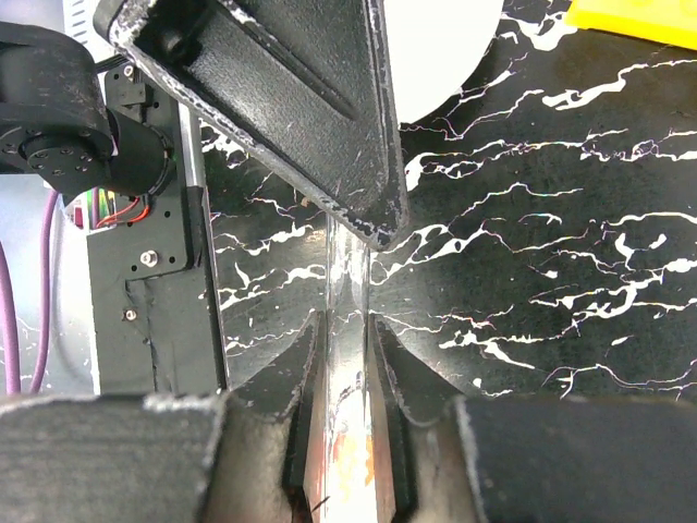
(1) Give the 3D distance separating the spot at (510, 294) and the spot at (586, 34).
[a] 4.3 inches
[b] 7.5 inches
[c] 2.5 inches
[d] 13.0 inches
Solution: [b] 7.5 inches
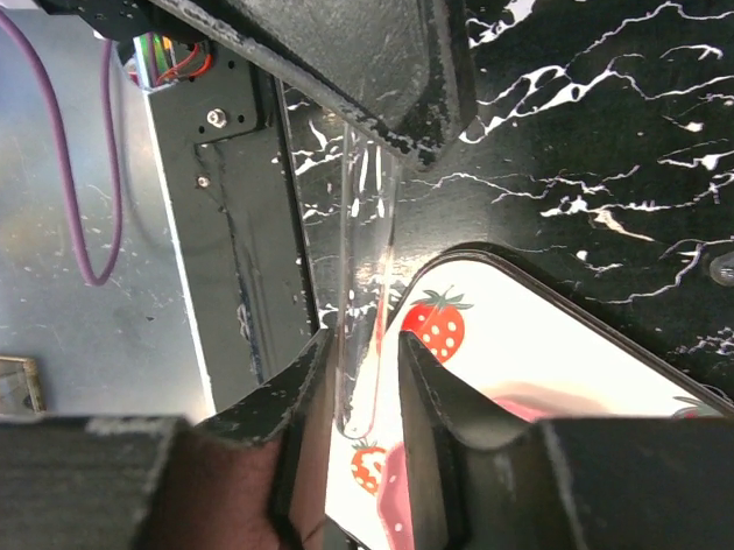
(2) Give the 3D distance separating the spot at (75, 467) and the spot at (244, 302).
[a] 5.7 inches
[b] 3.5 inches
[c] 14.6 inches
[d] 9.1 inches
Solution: [c] 14.6 inches
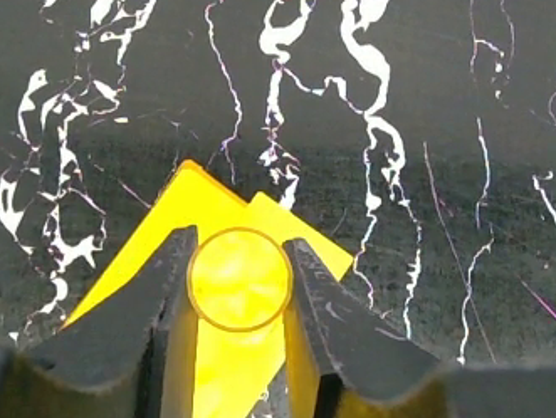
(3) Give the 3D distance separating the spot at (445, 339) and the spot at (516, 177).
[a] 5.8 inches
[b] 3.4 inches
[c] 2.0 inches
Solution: [b] 3.4 inches
